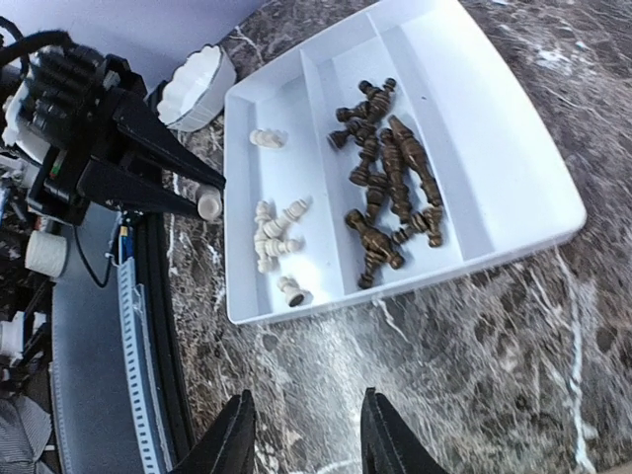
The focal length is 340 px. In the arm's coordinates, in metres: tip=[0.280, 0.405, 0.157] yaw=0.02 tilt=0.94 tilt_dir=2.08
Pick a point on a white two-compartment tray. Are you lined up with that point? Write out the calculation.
White two-compartment tray: pixel (512, 199)
Spot straight below the gripper: (425, 375)
Gap right in the image: about 0.075 m
Gap up in the image: about 0.110 m
Image right, in the arm's axes = (cos(yaw), sin(yaw)) = (cos(0.02), sin(0.02)) = (1.000, 0.020)
Image up, in the arm's axes = (-sin(yaw), cos(yaw)) = (-0.020, 1.000)
Move = gap right * image right + gap up * image up = 0.075 * (1.000, 0.020) + 0.110 * (-0.020, 1.000) = (0.073, 0.112) m
Target = tip + move = (0.280, 0.405) + (0.073, 0.112) = (0.353, 0.517) m
Distance to move = sqrt(0.073^2 + 0.112^2) = 0.134 m
Lined up (within 0.02 m)? 0.134 >= 0.02, so no
